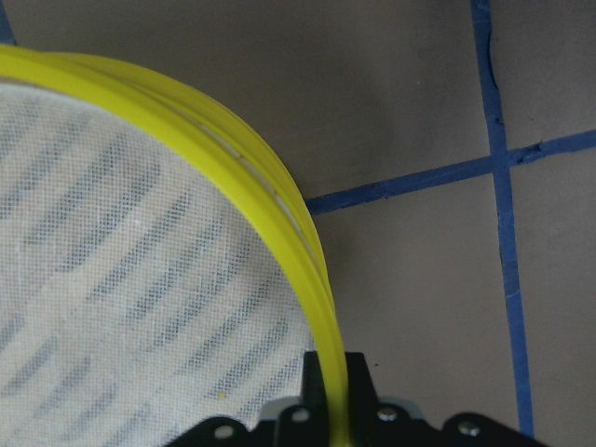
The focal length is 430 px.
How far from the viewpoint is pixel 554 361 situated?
0.282 meters

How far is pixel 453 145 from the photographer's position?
24.3cm

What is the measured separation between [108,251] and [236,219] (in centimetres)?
4.7

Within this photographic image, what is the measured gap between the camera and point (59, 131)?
5.47 inches

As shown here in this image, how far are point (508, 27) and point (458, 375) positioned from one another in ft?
0.685

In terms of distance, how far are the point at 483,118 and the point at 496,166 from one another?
2.8cm

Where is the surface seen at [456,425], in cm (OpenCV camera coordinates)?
(3.8, 4.9, 10.6)

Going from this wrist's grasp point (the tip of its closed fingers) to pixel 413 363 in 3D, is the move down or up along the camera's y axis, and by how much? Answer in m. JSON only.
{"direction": "down", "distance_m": 0.031}

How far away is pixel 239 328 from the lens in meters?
0.159

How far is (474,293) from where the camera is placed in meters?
0.266

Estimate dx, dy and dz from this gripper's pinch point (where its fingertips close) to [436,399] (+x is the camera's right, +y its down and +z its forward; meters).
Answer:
(0.077, 0.057, 0.121)

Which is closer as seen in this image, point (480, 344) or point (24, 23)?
point (24, 23)

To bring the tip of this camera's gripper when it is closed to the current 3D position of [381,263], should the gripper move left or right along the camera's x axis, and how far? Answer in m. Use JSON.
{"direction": "right", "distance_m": 0.036}

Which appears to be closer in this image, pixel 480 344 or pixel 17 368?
pixel 17 368

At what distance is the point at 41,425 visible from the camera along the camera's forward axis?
164 mm

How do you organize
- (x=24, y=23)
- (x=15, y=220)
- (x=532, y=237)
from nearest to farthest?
(x=15, y=220)
(x=24, y=23)
(x=532, y=237)

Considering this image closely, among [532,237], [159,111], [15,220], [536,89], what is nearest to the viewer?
[159,111]

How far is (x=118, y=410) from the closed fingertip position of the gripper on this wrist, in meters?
0.082

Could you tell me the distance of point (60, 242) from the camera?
151 millimetres

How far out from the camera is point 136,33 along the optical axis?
0.715 feet

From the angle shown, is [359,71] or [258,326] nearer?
[258,326]

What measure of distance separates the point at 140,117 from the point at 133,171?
0.039 meters

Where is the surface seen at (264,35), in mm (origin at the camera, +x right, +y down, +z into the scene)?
(-18, -97, 223)

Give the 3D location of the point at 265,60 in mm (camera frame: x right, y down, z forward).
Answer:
(-18, -85, 225)

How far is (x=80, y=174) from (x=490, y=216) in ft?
0.709

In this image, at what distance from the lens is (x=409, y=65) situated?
232mm

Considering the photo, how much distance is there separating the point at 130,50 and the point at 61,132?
100 mm
